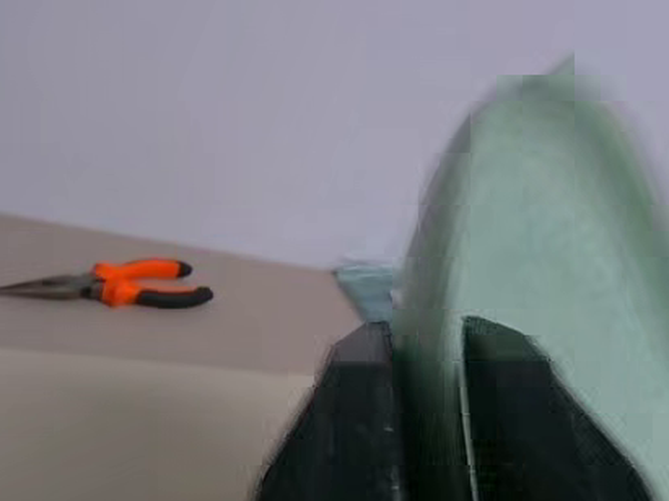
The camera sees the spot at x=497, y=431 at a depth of 2.6 in.
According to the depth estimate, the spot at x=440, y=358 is 3.1 in from the camera.
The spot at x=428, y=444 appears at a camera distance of 2.9 in.
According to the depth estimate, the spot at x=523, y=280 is 6.1 in from the camera.
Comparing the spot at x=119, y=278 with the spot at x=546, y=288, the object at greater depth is the spot at x=119, y=278.
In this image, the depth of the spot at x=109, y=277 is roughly 19.8 in.
